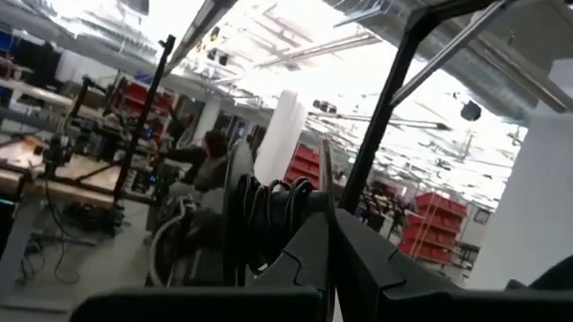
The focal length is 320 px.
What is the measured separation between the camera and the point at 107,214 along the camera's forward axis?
3.076 meters

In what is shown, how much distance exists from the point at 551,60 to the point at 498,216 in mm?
1587

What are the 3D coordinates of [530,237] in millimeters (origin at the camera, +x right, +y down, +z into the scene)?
(2199, 691, 2794)

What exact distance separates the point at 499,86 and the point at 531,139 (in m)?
0.611

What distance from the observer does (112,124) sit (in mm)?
3049

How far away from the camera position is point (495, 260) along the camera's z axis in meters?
2.992

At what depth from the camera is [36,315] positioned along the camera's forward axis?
6.054 feet

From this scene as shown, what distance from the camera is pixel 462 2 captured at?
64.1cm

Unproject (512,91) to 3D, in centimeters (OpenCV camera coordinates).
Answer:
(232.2, -71.7, 321.7)

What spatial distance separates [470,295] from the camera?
0.111ft

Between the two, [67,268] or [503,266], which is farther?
[503,266]

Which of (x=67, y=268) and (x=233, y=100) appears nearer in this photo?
(x=67, y=268)

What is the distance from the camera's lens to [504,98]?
10.750 ft

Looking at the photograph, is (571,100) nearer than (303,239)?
No

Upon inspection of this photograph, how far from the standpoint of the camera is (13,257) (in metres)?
1.901

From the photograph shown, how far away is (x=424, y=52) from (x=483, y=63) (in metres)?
0.675

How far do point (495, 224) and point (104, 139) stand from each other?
12.405ft
